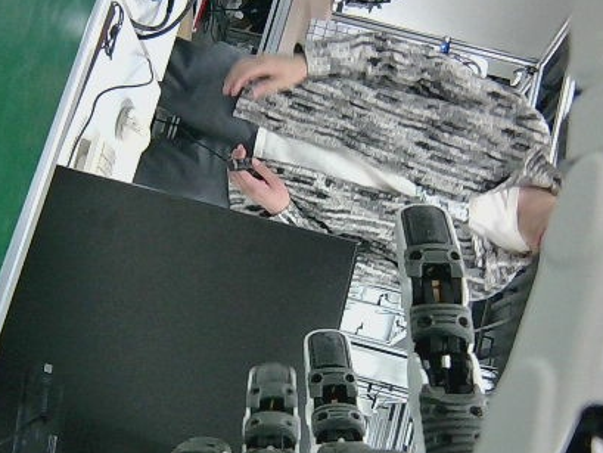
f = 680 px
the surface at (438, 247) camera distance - 212 millimetres
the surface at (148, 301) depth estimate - 595 millimetres
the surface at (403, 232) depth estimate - 221 millimetres
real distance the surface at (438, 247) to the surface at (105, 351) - 454 millimetres
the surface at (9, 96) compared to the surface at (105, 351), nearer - The surface at (9, 96)
